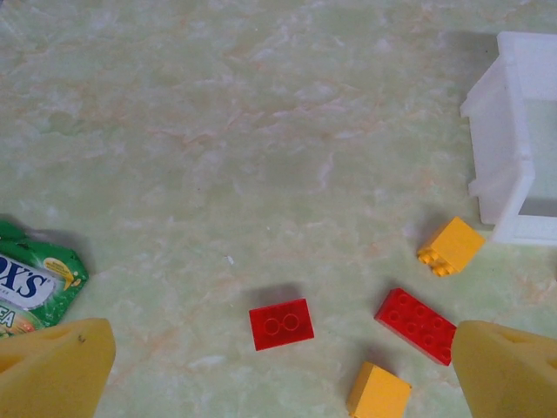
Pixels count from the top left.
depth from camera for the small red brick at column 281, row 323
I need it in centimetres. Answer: 27.7cm
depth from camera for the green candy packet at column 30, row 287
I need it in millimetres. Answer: 284mm
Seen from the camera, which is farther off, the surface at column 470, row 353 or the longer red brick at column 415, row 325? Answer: The longer red brick at column 415, row 325
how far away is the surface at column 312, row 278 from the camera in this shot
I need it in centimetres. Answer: 30.9cm
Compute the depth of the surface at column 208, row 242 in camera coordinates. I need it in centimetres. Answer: 31.9cm
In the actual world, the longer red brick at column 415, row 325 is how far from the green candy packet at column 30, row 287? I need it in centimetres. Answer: 32.0cm
